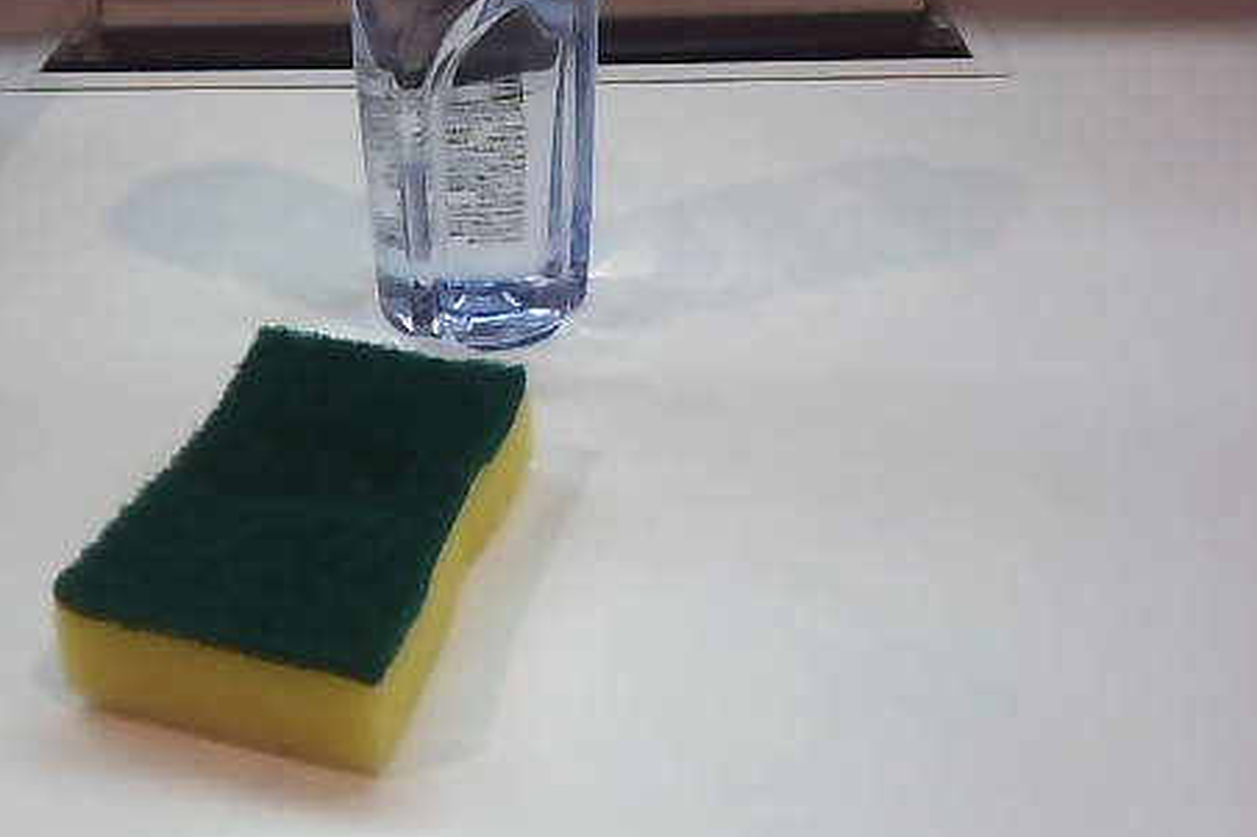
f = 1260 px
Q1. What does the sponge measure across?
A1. roughly 2.7 in

